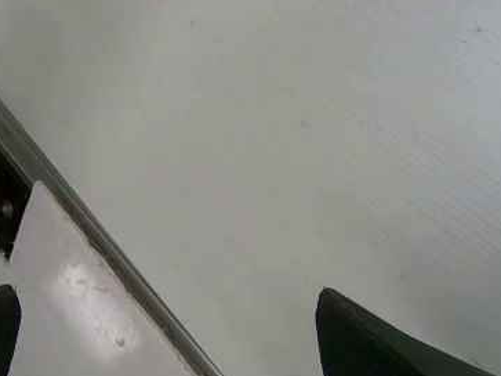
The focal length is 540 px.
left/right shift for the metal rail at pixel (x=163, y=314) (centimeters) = 1.9 to the left
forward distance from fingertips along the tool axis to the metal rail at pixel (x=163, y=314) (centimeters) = 16.8
